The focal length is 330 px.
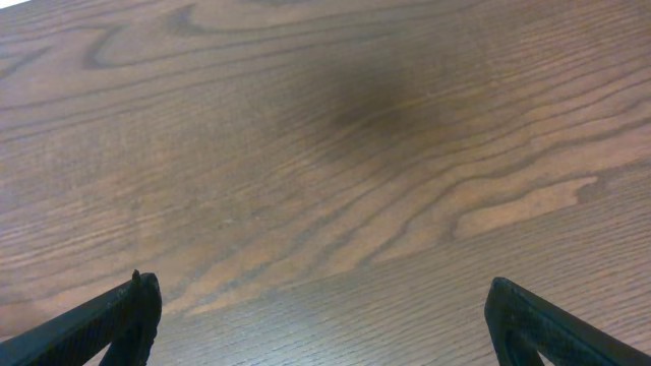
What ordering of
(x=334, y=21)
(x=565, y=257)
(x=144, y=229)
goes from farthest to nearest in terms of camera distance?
1. (x=334, y=21)
2. (x=144, y=229)
3. (x=565, y=257)

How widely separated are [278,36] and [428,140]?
6.80 inches

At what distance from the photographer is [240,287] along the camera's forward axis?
0.868 ft

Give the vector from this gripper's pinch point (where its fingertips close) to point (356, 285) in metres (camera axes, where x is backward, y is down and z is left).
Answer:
(-0.164, 0.046, -0.027)

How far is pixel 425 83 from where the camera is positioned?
294mm

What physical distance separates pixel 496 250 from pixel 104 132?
0.36 metres

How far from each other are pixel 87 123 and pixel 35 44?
4.46 inches

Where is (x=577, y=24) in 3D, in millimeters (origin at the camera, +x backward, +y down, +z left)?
(-297, -143, -232)

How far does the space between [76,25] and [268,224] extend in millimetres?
290

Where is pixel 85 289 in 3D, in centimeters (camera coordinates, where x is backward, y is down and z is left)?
(-27.3, 9.0, 19.7)

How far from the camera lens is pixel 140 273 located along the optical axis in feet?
0.90

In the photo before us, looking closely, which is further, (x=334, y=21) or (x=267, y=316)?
(x=334, y=21)

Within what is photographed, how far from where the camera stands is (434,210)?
26.8 cm

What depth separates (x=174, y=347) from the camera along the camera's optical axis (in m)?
0.26

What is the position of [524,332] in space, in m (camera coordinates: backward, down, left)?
(-0.078, 0.036, -0.048)

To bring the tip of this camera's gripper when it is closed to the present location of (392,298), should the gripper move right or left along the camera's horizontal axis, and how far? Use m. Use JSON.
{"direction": "right", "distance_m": 0.054}

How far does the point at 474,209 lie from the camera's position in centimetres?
26.6

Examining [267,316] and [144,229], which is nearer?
[267,316]

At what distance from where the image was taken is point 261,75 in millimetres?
307

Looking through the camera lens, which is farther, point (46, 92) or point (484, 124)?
point (46, 92)

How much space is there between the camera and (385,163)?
280 mm

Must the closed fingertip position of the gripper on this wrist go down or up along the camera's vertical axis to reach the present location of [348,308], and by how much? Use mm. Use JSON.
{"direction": "down", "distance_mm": 64}

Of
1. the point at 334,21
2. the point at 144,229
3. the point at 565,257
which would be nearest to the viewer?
the point at 565,257

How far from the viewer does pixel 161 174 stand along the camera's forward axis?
0.957 feet

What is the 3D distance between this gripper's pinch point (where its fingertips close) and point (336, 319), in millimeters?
175

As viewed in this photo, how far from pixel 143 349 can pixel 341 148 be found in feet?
0.72

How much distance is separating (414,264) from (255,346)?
0.454ft
